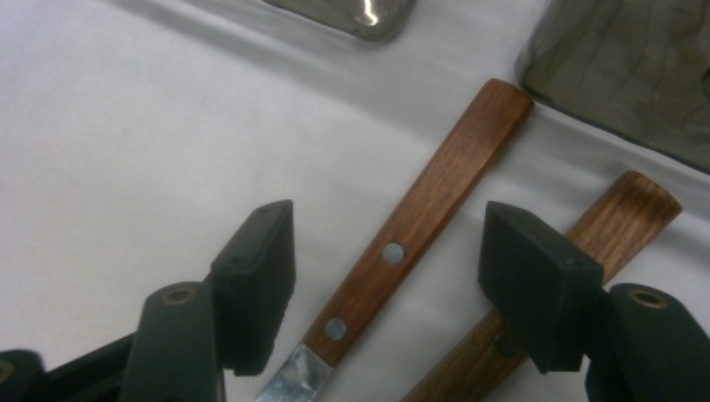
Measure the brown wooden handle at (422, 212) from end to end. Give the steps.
True size ≈ 9.7 cm
Edges: (318, 354), (515, 87)
Size in the image = √((515 - 318)² + (354 - 87)²) = 332 px
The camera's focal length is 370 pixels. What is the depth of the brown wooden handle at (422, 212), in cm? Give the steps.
Distance = focal length × true size / size in the image = 370 × 9.7 / 332 = 10.8 cm
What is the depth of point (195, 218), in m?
0.127
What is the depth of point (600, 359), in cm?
6.2
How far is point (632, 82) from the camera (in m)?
0.085
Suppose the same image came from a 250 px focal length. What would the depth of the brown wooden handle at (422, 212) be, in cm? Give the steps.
Distance = focal length × true size / size in the image = 250 × 9.7 / 332 = 7.3 cm
